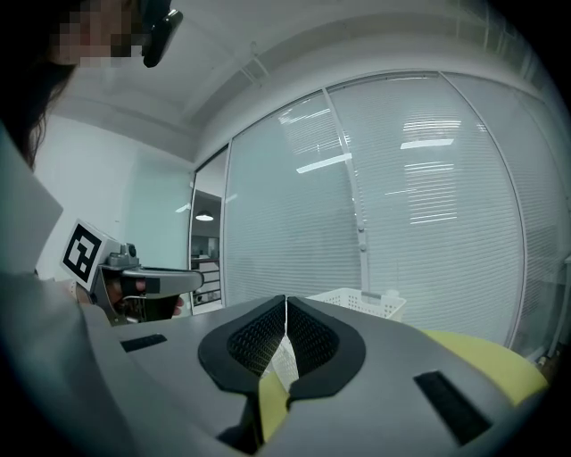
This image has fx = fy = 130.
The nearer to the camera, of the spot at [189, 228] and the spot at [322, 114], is the spot at [322, 114].
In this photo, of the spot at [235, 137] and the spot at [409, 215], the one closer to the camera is the spot at [409, 215].
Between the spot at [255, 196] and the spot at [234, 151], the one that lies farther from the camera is the spot at [234, 151].
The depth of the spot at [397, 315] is 239 millimetres.
